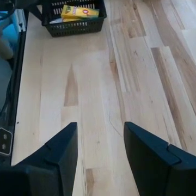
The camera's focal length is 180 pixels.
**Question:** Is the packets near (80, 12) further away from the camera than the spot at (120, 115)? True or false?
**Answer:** true

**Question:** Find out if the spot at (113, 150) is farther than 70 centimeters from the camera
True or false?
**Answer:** false

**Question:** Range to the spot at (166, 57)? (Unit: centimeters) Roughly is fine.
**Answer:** The spot at (166, 57) sits 42 centimeters from the camera.

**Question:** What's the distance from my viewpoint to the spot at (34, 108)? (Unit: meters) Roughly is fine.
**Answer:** Looking through the camera, the spot at (34, 108) is about 0.37 meters away.

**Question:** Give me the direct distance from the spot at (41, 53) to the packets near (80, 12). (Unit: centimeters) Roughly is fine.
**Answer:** As the crow flies, the spot at (41, 53) to the packets near (80, 12) is 15 centimeters.

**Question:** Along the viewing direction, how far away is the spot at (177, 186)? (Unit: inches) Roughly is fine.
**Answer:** The z-distance from the camera to the spot at (177, 186) is 2 inches.

